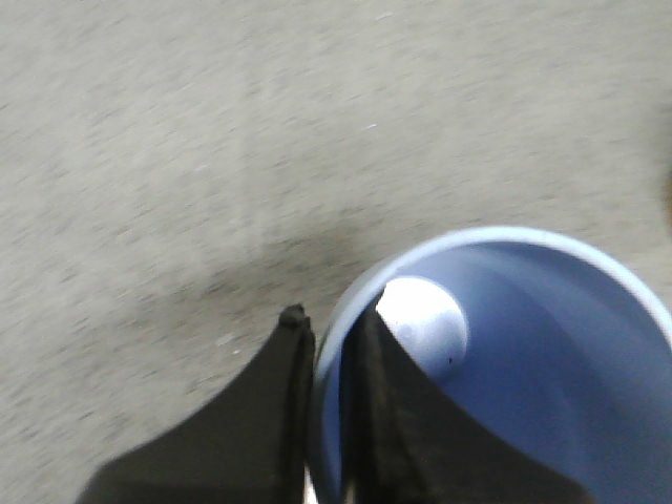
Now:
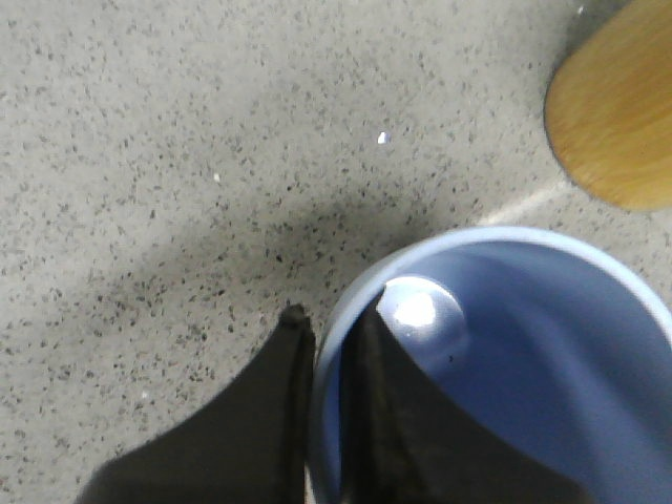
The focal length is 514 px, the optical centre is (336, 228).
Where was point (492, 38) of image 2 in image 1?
[633, 139]
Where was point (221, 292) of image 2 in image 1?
hidden
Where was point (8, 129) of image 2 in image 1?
[287, 146]
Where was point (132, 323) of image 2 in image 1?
hidden
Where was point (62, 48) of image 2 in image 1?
[329, 97]
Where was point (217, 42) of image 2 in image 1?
[435, 110]
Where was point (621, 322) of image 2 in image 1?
moved
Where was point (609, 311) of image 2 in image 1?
moved
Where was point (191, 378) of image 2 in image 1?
hidden
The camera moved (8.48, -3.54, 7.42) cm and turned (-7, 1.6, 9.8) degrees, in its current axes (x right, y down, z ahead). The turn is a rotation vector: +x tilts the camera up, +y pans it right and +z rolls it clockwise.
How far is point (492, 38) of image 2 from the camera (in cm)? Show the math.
In image 1: (633, 139)
Lens distortion: small
With the camera's turn undone = (633, 139) rotated by (7, -1.6, -9.8) degrees = (599, 25)
Shift in x = 599 - 492 = 107 px
Pixels from centre = 599 - 336 = 263 px
Depth = (focal length * move right - pixels from centre * move ahead) / shift = (514 * 8.48 - 263 * 7.42) / 107 = (4358.72 - 1951.46) / 107 = 2407.26 / 107 = 22.5 cm
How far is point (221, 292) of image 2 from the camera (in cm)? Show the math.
In image 1: hidden, so can't triangulate
Estimated depth ~ 20.4 cm
